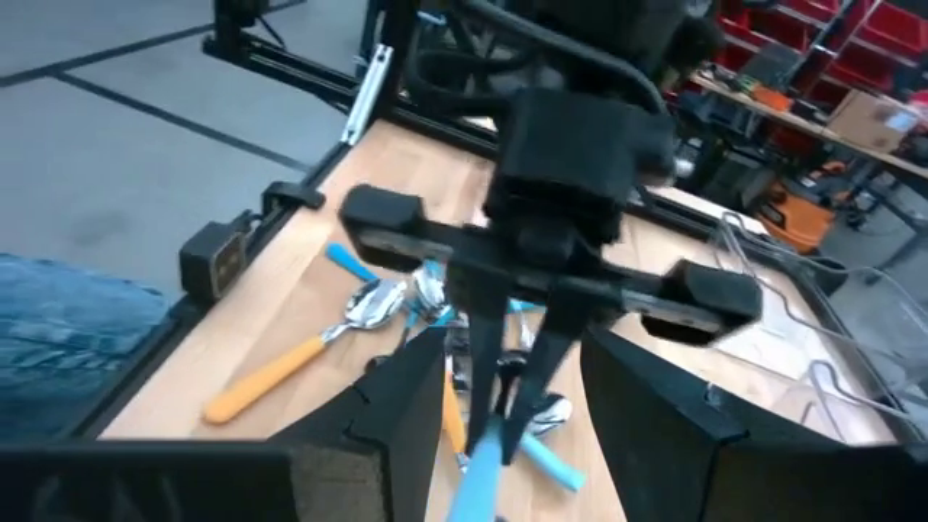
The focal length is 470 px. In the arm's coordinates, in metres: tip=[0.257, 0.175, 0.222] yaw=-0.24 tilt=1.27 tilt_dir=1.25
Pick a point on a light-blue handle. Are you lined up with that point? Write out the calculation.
Light-blue handle: pixel (545, 458)
Going straight down, the gripper lands: below the image
Gap right in the image: about 0.115 m
Gap up in the image: about 0.110 m
Image right, in the arm's axes = (cos(yaw), sin(yaw)) = (cos(-0.24), sin(-0.24)) = (0.971, -0.238)
Image up, in the arm's axes = (-sin(yaw), cos(yaw)) = (0.238, 0.971)
Move = gap right * image right + gap up * image up = 0.115 * (0.971, -0.238) + 0.110 * (0.238, 0.971) = (0.138, 0.079) m
New position = tip + move = (0.257, 0.175) + (0.138, 0.079) = (0.395, 0.254) m
Distance to move = sqrt(0.138^2 + 0.079^2) = 0.159 m
Lined up (within 0.02 m)? 0.159 >= 0.02, so no
